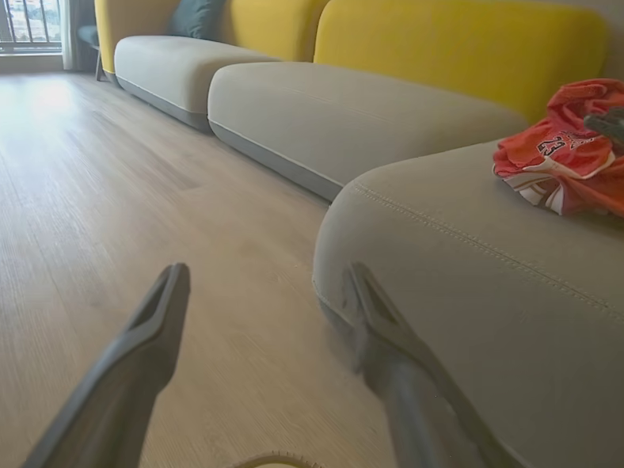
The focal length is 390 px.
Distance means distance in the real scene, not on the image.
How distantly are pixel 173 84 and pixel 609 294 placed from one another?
1.913m

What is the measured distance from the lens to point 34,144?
1534mm

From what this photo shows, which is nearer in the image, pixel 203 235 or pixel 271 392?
pixel 271 392

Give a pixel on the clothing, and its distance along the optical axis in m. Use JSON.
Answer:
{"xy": [605, 184], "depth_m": 0.493}

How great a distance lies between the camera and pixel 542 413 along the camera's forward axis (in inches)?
17.92

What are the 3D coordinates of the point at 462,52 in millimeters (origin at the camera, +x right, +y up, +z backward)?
(529, 642, -1403)

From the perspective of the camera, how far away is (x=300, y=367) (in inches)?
28.19

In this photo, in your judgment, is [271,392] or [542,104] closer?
[271,392]

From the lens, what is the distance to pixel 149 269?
91.0cm

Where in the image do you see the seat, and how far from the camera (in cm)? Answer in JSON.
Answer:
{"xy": [525, 310], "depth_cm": 45.2}

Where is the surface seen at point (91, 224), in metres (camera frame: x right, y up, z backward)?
(-0.631, 0.026, -1.053)

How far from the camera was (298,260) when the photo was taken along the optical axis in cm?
101.7

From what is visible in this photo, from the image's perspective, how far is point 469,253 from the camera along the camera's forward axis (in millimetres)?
495

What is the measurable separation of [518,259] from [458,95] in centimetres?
100.1

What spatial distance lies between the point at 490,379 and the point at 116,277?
2.547 ft

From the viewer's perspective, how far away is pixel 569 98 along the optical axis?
546 millimetres

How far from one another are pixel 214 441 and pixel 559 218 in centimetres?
56.7

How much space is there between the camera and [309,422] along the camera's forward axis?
627 mm

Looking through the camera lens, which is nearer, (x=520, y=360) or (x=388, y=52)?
(x=520, y=360)
